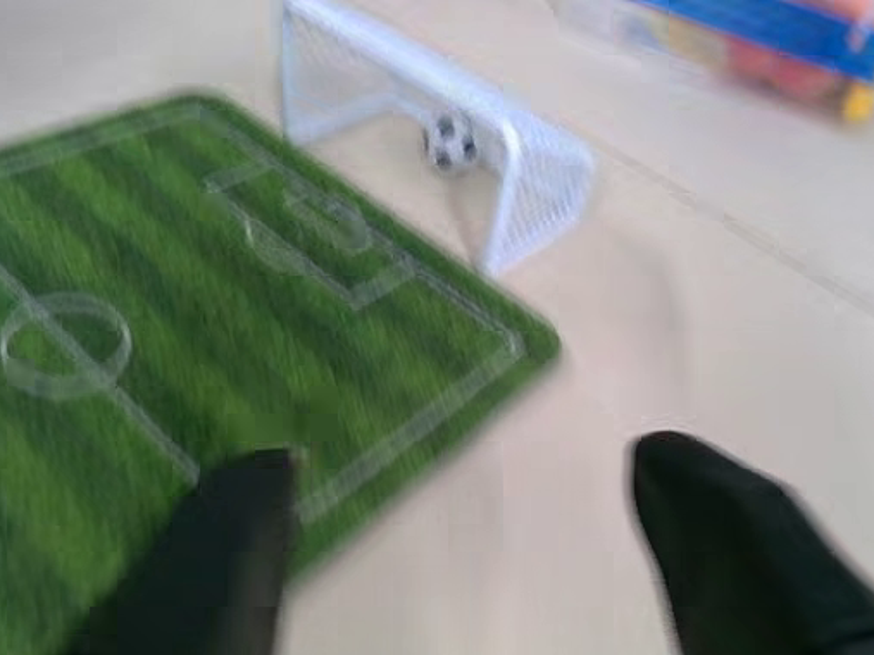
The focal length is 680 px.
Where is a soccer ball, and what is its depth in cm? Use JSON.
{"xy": [450, 138], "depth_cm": 28.2}
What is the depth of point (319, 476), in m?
0.18
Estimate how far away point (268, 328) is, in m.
0.22
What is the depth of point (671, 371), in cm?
23.1
